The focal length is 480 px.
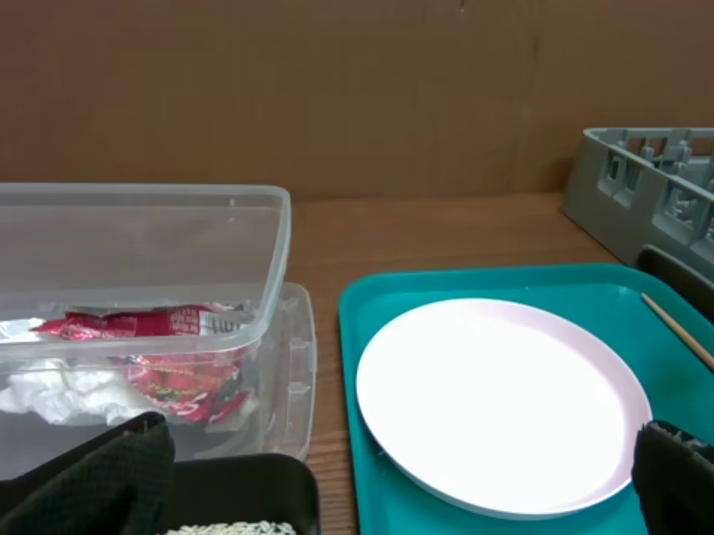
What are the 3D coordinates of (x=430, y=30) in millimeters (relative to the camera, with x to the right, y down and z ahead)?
(83, -264, 532)

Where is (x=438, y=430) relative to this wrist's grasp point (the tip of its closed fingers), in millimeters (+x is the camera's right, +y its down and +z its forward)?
(41, 66, 199)

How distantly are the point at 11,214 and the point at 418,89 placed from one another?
0.410 m

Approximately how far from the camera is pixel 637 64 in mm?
579

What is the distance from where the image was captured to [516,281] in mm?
440

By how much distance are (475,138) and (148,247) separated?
0.404 m

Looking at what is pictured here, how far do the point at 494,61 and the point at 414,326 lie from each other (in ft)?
1.208

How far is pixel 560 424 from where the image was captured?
294 mm

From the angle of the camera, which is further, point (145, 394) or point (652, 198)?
point (652, 198)

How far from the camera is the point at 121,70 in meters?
0.525

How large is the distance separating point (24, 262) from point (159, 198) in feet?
0.386

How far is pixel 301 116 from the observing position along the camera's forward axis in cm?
56.6

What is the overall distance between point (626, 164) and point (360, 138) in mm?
302

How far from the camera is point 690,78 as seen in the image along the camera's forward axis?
1.953 feet

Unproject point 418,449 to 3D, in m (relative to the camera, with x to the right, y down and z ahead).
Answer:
(0.037, 0.107, 0.281)

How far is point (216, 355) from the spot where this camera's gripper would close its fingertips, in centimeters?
15.3

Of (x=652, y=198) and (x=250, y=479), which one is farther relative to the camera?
(x=652, y=198)

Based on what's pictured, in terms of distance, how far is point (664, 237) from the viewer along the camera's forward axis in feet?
1.424

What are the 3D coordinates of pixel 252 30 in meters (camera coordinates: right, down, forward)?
(-0.108, -0.247, 0.516)

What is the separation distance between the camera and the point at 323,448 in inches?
11.48

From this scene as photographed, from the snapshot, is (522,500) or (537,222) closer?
(522,500)

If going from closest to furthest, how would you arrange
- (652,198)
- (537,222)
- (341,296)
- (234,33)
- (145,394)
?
1. (145,394)
2. (341,296)
3. (652,198)
4. (234,33)
5. (537,222)

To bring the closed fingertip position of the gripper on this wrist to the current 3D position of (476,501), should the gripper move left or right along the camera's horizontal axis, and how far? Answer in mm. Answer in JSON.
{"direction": "right", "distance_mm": 52}

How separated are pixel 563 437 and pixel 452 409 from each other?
0.228 feet

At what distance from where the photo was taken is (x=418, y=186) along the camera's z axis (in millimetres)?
625

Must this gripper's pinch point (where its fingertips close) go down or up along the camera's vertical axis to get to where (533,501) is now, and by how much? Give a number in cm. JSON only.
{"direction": "down", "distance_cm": 9.2}

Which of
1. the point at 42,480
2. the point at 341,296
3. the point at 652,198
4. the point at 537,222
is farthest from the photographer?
the point at 537,222
